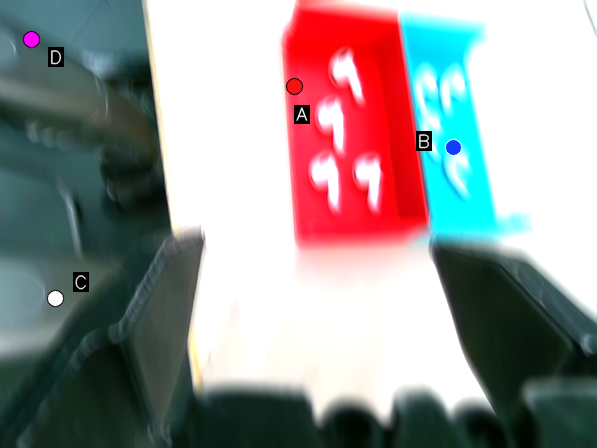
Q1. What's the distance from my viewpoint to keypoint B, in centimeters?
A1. 26.7cm

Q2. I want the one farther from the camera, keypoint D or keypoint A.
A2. keypoint D

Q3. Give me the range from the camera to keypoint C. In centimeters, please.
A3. 31.6cm

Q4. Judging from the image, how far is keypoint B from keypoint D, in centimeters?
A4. 42.0cm

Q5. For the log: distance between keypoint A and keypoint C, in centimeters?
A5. 27.0cm

